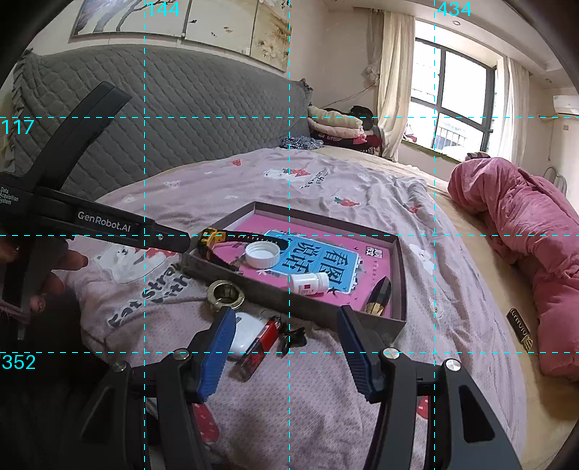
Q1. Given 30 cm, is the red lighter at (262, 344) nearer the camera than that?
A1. Yes

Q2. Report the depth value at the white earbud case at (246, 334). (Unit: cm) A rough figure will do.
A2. Around 21 cm

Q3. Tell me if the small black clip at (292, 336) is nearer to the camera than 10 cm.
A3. No

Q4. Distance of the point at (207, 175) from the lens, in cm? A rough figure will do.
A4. Around 65 cm

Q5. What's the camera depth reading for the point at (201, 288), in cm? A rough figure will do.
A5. Around 27 cm

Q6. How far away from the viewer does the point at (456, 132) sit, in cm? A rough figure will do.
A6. Around 234 cm

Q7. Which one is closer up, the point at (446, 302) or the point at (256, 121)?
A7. The point at (446, 302)

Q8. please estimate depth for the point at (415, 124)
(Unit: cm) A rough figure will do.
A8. Around 261 cm

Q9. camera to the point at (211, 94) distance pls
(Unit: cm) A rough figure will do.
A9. Around 78 cm

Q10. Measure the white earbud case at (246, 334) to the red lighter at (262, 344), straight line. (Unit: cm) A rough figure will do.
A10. Around 2 cm

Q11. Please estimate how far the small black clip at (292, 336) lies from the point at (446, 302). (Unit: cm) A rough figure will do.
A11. Around 26 cm

